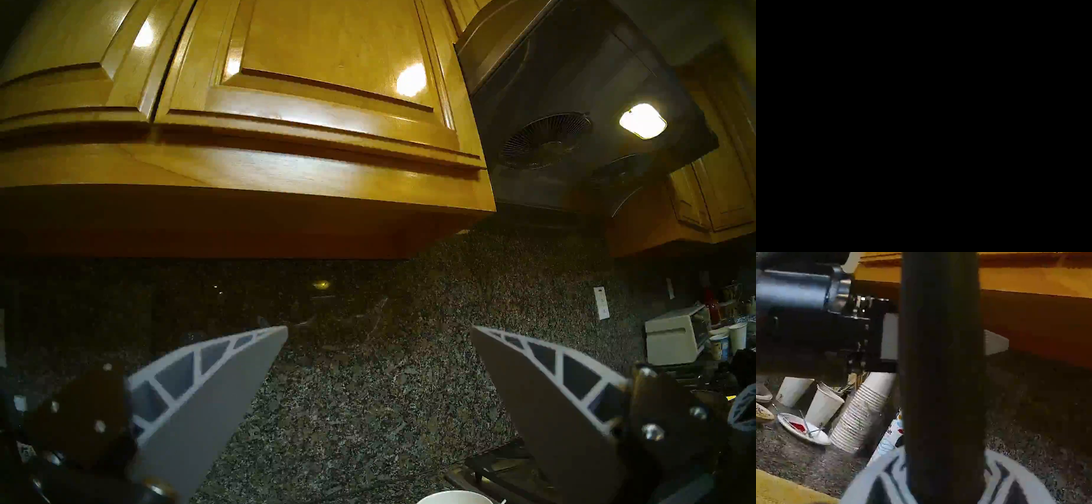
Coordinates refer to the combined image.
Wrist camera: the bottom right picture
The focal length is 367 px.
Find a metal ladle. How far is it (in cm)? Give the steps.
Pixel: (938, 287)
Opposite edges: (899, 333), (983, 329)
Span in pixels = sqrt((983 - 899)^2 + (333 - 329)^2) = 84 px
Physical span: about 1.9 cm
Distance from the camera = focal length * physical span / span in pixels = 367 * 1.9 / 84 = 8.3 cm
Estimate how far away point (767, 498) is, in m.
0.51
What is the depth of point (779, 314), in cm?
20.1
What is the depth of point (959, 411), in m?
0.08
